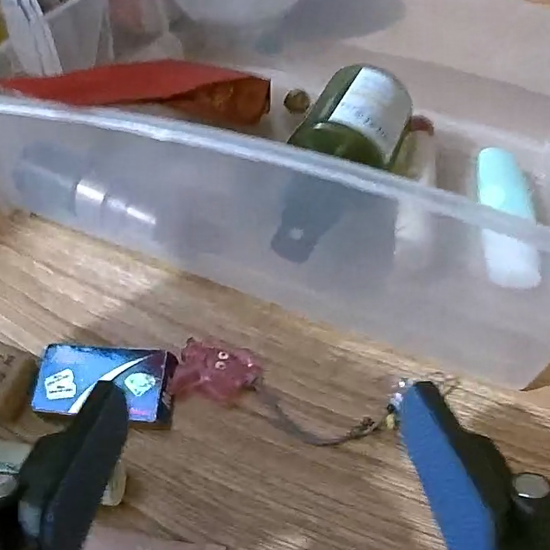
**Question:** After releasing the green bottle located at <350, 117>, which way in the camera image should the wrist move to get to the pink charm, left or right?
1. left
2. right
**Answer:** 1.

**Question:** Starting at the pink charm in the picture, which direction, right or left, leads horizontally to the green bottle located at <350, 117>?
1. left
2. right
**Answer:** 2.

